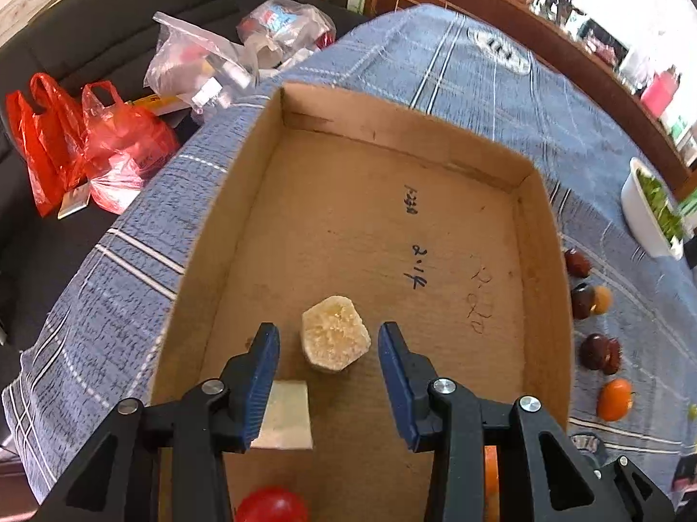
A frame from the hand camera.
**Question:** teleop here, will the pale peeled fruit chunk fit between the pads at 5 centimeters open? (yes/no)
**Answer:** Yes.

**Question:** Calculate the distance from the shallow cardboard tray near <341, 184> to the pale peeled fruit chunk near <335, 336>. [centimeters]
**Answer:** 10

**Question:** Tell me which of the pale peeled fruit chunk and the shallow cardboard tray is more distant from the lens.
**Answer:** shallow cardboard tray

